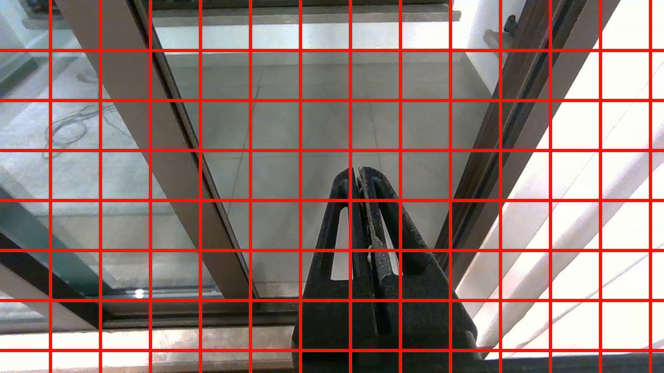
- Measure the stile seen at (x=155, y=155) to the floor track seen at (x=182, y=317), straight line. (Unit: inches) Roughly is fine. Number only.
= 25
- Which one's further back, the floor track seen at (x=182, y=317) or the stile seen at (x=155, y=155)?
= floor track
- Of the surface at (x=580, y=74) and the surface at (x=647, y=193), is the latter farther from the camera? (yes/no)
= No.
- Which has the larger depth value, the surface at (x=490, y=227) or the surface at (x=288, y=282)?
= surface at (x=288, y=282)
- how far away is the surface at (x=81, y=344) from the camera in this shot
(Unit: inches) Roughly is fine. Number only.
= 37
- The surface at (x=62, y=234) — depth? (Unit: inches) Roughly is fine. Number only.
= 30
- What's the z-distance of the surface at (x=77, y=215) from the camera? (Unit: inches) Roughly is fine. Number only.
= 28
